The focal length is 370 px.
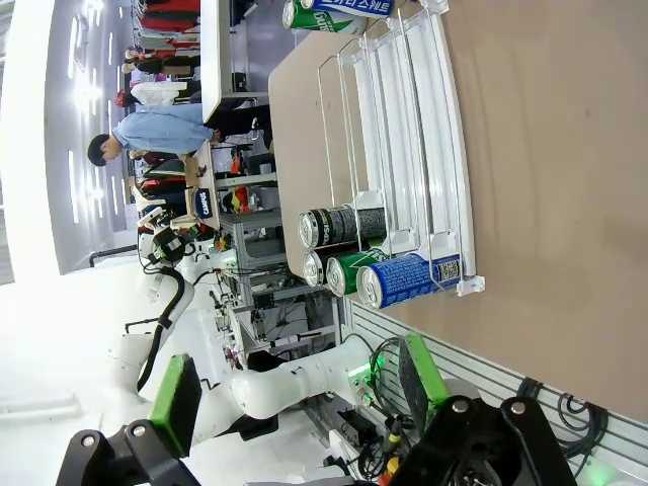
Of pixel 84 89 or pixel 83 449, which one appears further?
pixel 84 89

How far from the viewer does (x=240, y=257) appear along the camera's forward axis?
8.399ft

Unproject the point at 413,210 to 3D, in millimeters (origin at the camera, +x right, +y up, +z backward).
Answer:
(127, 64, -522)

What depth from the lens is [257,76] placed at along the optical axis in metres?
3.778

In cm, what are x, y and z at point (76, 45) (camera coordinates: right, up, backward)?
(-379.0, 317.5, -400.2)

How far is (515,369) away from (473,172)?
9.74 inches

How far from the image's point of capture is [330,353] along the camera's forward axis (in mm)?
1001

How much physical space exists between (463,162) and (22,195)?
464.6 centimetres

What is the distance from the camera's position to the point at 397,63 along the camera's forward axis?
0.486 m

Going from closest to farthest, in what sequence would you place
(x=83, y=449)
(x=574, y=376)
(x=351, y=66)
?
(x=83, y=449) → (x=574, y=376) → (x=351, y=66)

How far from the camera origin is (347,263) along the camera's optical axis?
1.546 feet

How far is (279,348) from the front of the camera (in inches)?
109.55

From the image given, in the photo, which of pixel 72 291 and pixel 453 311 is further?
pixel 72 291

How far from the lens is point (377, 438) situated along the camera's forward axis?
1.049 metres

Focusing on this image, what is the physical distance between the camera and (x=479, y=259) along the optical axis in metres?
0.433

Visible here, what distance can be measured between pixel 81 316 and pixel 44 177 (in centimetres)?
170.0

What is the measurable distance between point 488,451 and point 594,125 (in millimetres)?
318

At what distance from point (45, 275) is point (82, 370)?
1.219 metres

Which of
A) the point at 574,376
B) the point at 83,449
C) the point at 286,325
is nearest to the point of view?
the point at 83,449

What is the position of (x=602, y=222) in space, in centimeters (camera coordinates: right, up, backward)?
(25.8, 3.0, -27.4)

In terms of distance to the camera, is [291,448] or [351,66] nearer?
[351,66]

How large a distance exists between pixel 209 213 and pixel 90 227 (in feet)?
11.568

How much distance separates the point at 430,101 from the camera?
0.447 meters
